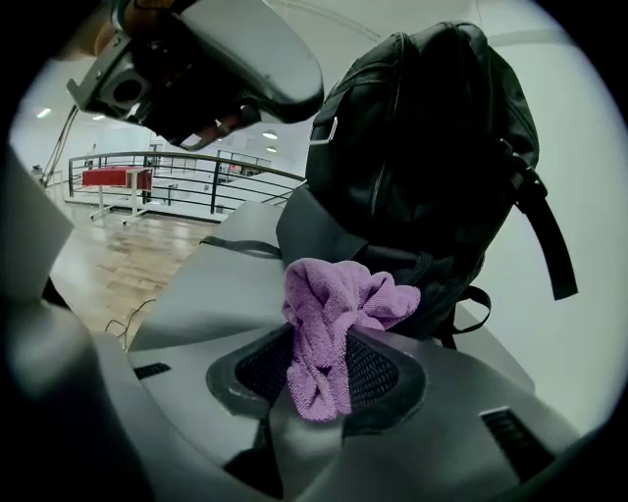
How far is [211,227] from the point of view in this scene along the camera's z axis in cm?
204.8

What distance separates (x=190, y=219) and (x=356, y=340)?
3084 millimetres

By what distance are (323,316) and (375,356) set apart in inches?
1.67

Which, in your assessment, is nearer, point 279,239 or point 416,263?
point 416,263

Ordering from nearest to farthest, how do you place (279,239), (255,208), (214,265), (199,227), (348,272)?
(348,272)
(214,265)
(279,239)
(255,208)
(199,227)

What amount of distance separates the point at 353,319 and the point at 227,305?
178 mm

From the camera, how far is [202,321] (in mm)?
147

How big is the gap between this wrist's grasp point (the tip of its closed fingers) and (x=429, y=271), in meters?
0.112

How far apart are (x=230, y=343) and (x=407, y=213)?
15.0 cm

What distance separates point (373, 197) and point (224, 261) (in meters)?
0.280

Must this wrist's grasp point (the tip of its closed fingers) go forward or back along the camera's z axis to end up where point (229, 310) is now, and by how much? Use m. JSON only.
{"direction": "forward", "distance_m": 0.070}

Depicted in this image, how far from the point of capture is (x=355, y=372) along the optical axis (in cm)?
7.2

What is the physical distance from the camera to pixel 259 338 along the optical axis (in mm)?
71

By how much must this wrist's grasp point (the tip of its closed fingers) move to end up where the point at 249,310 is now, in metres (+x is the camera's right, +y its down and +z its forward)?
(-0.088, 0.028, 0.083)

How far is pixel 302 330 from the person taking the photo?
93 mm

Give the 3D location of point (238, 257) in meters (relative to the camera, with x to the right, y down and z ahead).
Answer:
(-0.165, 0.010, 0.289)

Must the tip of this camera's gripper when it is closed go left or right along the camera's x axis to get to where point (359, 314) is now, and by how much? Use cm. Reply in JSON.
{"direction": "right", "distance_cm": 3.6}

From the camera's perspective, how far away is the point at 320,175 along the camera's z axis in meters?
0.160

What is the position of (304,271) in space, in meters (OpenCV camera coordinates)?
(-0.009, 0.013, 0.106)

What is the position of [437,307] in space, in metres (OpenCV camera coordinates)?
(0.126, 0.058, 0.126)

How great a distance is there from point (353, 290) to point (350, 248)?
0.044 meters

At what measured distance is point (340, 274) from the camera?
0.106 meters

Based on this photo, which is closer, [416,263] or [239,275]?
[416,263]

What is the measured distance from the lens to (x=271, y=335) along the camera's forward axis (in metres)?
0.077

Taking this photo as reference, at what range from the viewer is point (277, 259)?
0.325m

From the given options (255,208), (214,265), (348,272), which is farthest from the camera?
(255,208)

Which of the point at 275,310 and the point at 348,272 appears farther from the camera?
the point at 275,310
